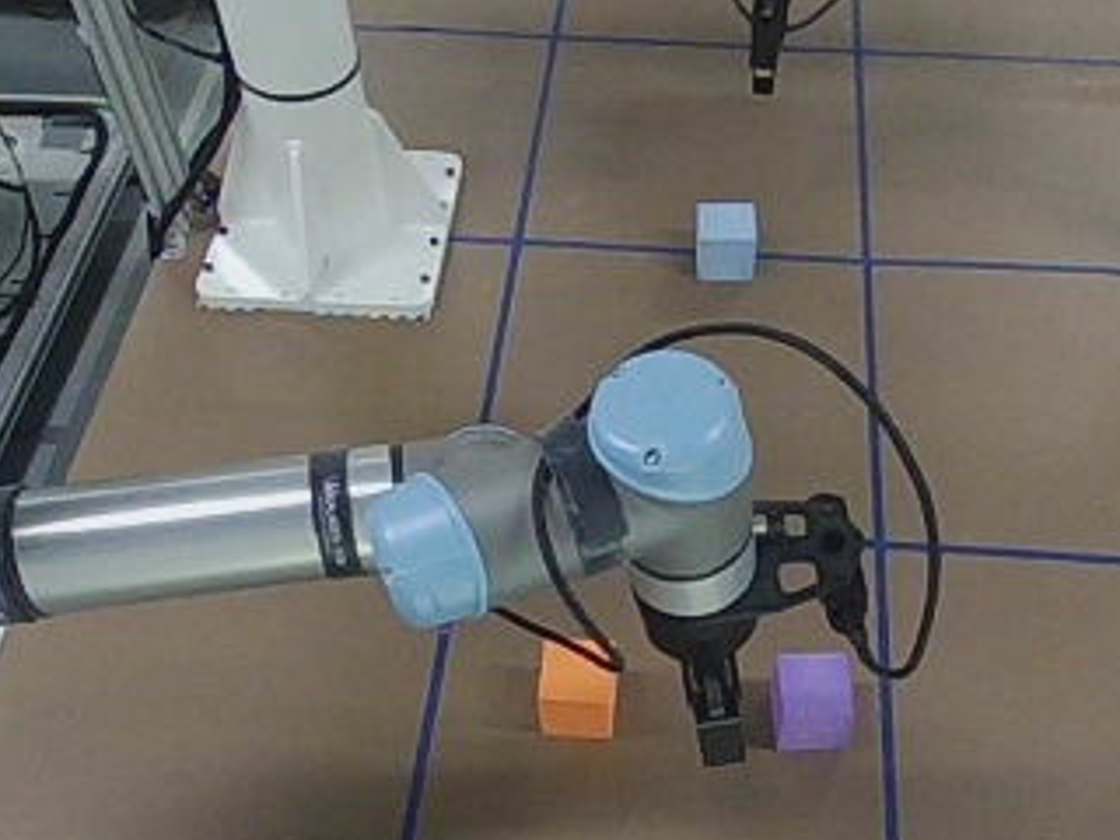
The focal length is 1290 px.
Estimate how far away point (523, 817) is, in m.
1.071
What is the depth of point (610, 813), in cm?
107.2
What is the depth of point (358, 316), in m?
1.402
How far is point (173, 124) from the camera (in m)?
1.374
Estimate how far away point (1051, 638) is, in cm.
117.5
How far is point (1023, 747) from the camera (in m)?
1.113
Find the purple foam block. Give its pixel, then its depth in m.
(813, 691), 1.073 m
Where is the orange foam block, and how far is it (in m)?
(575, 694), 1.070 m
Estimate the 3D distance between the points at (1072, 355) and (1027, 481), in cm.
18.9
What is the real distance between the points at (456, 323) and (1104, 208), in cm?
76.7
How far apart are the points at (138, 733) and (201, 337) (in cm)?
47.9
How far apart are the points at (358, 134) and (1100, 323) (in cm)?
81.6
